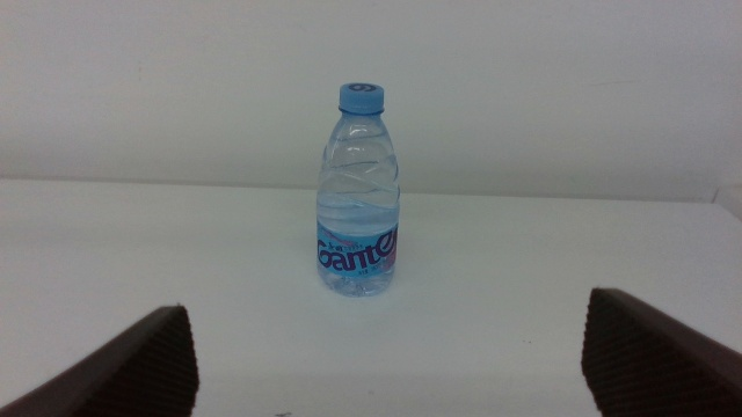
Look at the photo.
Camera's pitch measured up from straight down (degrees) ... 63
